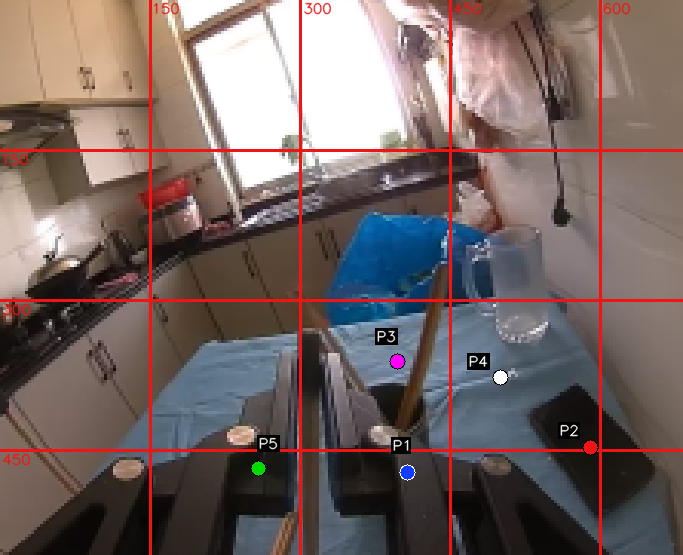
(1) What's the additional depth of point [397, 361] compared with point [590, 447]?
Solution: By about 261 millimeters.
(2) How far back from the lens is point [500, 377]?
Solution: Depth: 432 millimeters.
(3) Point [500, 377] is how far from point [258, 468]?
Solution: About 437 millimeters.
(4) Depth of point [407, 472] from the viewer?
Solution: 64 millimeters, roughly.
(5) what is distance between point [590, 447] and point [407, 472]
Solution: It comes to 344 millimeters.
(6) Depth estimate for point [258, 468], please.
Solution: About 68 millimeters.
